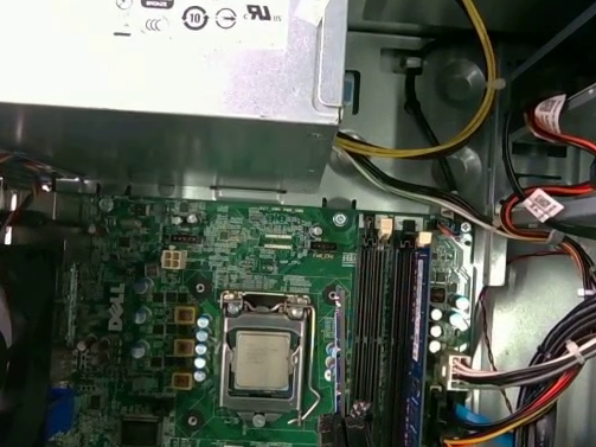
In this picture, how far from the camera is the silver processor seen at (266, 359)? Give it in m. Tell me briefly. The silver processor seen at (266, 359) sits about 0.257 m away.
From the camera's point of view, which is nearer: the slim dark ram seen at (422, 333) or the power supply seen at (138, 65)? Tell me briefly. The nearer one is the power supply.
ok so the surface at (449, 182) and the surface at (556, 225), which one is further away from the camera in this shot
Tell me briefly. Farther: the surface at (449, 182)
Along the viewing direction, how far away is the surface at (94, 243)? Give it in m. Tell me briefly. It's about 0.267 m away.
